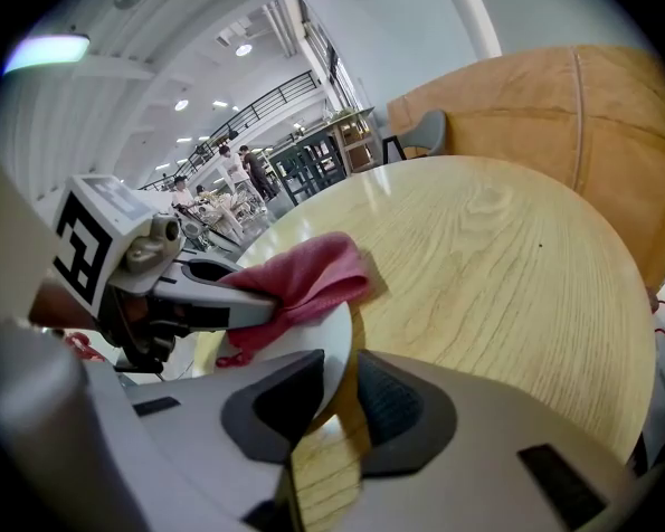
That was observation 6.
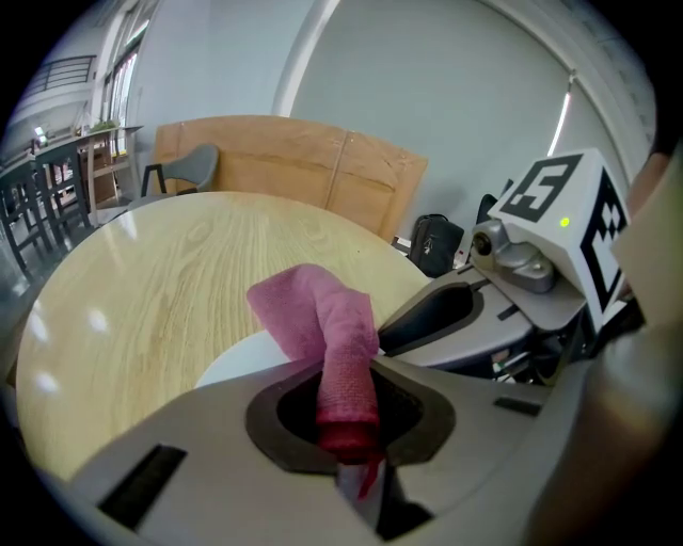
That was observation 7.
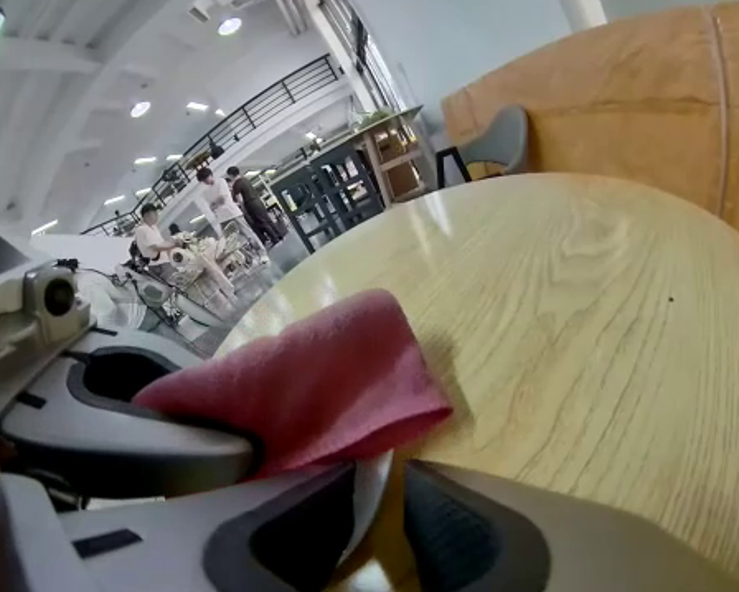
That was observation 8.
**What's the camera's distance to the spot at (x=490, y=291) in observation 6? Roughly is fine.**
The image puts the spot at (x=490, y=291) in observation 6 at a depth of 4 in.

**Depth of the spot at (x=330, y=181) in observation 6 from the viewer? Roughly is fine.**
The spot at (x=330, y=181) in observation 6 appears at a camera distance of 96 in.

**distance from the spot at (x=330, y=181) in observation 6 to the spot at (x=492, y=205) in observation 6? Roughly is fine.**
The spot at (x=330, y=181) in observation 6 and the spot at (x=492, y=205) in observation 6 are 103 in apart.

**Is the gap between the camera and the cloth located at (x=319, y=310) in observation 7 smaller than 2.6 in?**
no

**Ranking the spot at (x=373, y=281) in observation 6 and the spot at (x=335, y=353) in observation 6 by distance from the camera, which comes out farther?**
Between the spot at (x=373, y=281) in observation 6 and the spot at (x=335, y=353) in observation 6, the one lying at greater depth is the spot at (x=373, y=281) in observation 6.

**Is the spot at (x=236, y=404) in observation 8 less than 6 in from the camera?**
yes

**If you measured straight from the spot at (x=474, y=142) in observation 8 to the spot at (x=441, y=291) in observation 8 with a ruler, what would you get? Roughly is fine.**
The spot at (x=474, y=142) in observation 8 and the spot at (x=441, y=291) in observation 8 sit about 52 in from each other.

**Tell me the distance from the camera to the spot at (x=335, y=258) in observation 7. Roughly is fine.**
Measured from the camera, the spot at (x=335, y=258) in observation 7 is 10 in away.

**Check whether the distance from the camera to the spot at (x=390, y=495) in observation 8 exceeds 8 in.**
no

